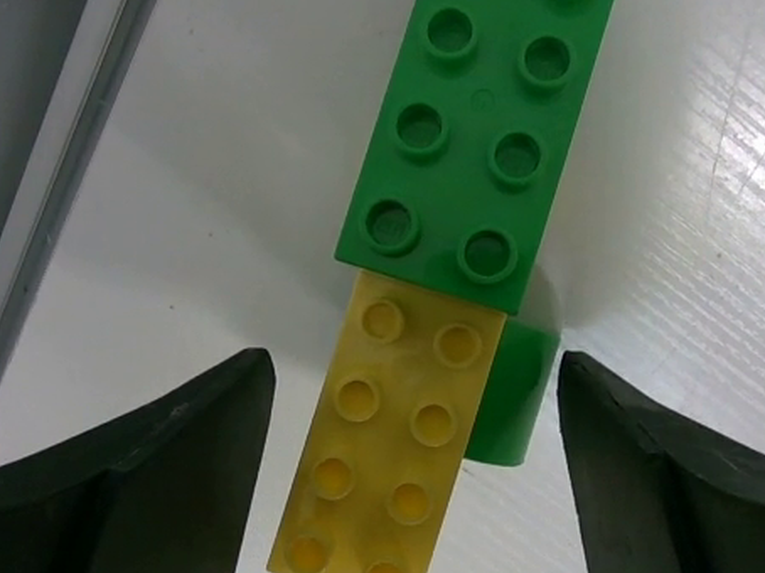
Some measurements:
left or right to line up w/ the green square lego seen at <497, 53>?
right
How far ahead of the fingertips is the green square lego seen at <497, 53>, measured along the gripper's pointing direction?
13 mm
How close are the fingertips to the yellow lego seen at <405, 381>, distance-wise?
26 mm
